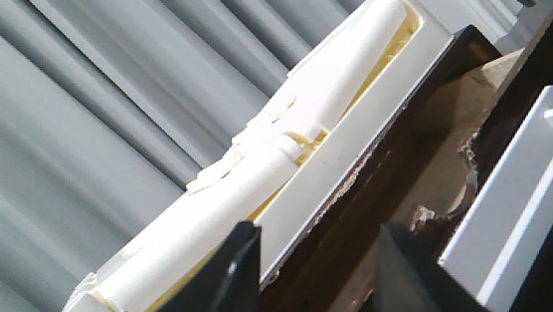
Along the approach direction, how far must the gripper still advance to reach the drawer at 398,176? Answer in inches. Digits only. 12.7
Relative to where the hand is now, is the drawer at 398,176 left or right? right
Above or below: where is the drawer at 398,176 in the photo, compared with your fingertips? above
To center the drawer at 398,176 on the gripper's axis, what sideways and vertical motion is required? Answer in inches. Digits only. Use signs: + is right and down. [3.2, 5.8]
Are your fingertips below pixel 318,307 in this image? no
